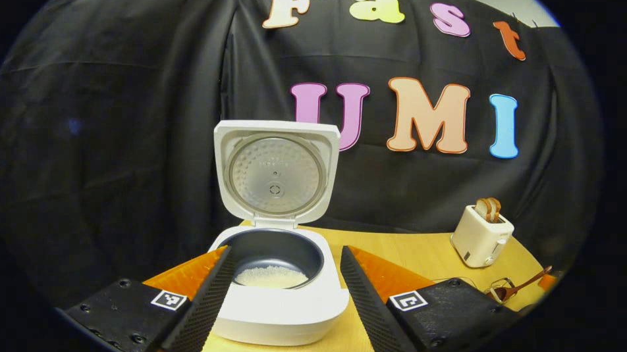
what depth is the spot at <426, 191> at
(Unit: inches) about 28.0 inches
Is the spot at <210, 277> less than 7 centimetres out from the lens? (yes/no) no
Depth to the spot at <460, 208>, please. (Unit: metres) about 0.672 metres
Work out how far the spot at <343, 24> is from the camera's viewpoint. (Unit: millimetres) about 608 millimetres
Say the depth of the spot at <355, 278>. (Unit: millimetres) about 114 millimetres
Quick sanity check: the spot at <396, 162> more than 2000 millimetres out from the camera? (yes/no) no
